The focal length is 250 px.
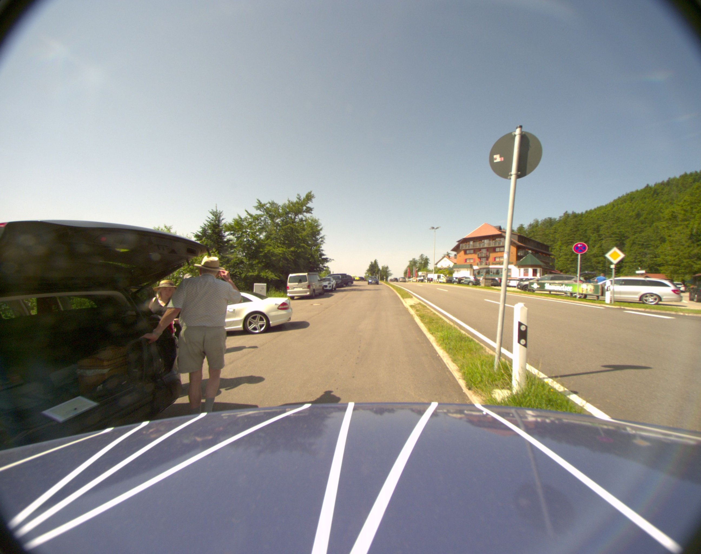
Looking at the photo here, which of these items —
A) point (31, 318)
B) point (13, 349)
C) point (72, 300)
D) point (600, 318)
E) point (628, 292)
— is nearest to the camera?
point (13, 349)

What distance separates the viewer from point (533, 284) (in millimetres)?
17645

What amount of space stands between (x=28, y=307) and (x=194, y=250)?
63.2ft

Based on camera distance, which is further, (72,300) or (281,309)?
(281,309)

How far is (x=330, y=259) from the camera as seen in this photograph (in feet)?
115

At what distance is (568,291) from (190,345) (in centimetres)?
1859

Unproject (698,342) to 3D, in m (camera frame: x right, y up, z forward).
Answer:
(8.14, -1.46, 5.77)

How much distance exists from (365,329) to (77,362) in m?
6.45

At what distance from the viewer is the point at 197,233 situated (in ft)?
66.6

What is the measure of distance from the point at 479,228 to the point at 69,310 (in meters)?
90.5

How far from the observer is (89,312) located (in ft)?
7.09

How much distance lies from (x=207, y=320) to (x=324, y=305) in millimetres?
12623

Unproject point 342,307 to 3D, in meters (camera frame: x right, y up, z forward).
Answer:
(-0.50, -1.49, 13.40)

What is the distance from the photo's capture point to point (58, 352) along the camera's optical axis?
2018 millimetres

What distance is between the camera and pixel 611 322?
8044mm

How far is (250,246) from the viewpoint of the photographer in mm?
21532

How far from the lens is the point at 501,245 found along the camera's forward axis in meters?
74.7

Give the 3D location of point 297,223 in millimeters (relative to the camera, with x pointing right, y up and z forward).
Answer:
(-5437, 5605, 24478)

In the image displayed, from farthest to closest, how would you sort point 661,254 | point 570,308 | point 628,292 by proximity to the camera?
point 661,254
point 628,292
point 570,308

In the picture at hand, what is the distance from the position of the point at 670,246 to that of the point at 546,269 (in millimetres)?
32986

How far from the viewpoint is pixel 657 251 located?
2049 inches

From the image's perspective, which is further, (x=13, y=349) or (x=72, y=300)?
(x=72, y=300)

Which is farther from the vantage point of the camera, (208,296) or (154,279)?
(208,296)
